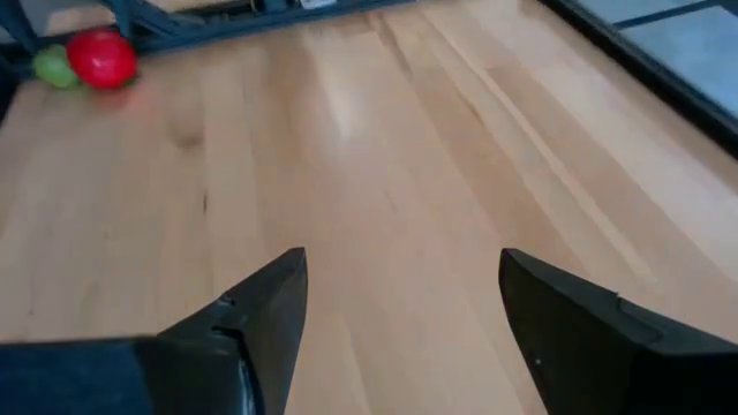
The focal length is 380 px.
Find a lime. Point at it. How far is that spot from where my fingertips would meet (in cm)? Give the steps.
Where the fingertips would meet: pixel (404, 271), depth ≈ 10.9 cm
Lime: pixel (52, 66), depth ≈ 45.3 cm
Forward = object depth - fingertip depth = 45.3 - 10.9 = 34.4 cm
Right of the fingertips ≈ -39.6 cm
Down from the fingertips ≈ -19.1 cm
Distance = sqrt(forward^2 + right^2 + down^2) = sqrt(34.4^2 + (-39.6)^2 + (-19.1)^2) = 55.8 cm
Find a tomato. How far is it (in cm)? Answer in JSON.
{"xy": [103, 58], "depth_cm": 44.7}
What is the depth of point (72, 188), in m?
0.373
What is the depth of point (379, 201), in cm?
34.1
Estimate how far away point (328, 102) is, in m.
0.429
